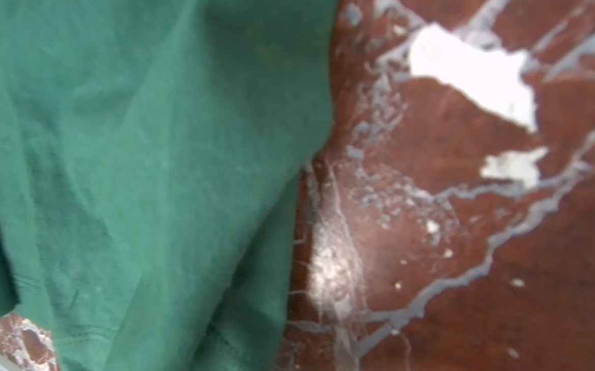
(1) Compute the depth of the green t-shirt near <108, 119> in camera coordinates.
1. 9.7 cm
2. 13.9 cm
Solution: 1. 9.7 cm
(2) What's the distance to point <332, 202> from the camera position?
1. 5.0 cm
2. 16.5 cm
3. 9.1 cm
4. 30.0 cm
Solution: 3. 9.1 cm
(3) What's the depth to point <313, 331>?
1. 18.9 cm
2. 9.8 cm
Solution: 2. 9.8 cm
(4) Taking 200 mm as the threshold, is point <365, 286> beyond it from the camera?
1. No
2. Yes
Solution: 1. No
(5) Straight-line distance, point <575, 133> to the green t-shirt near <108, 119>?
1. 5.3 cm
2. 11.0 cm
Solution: 2. 11.0 cm
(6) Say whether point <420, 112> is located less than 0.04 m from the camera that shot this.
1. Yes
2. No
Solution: 2. No
